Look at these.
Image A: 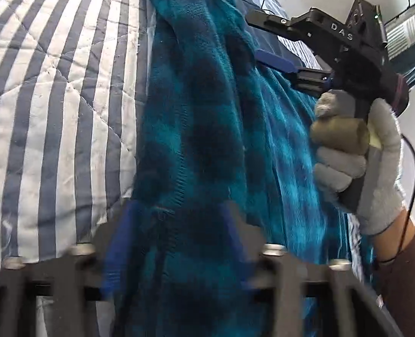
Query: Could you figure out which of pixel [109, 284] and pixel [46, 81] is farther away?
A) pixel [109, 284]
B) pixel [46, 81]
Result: B)
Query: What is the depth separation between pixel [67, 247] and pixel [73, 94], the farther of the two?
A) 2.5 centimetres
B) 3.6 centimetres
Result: A)
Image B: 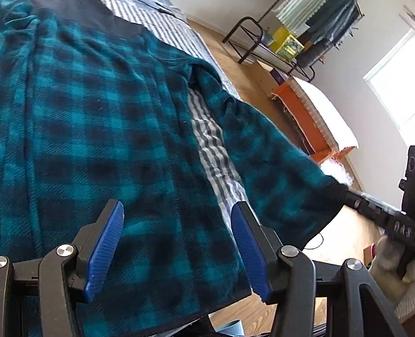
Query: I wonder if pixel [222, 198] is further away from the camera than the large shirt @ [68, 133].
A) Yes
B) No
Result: A)
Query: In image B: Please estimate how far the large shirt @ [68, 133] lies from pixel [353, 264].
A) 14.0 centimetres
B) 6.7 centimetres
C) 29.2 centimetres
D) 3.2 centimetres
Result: C)
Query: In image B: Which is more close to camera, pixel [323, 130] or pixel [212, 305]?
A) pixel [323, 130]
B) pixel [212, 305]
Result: B)
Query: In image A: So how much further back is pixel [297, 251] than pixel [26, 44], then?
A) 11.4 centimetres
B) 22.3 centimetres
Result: A)
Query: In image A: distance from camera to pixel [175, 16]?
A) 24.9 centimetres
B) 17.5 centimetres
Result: B)
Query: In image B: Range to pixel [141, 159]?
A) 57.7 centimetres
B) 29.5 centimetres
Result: B)
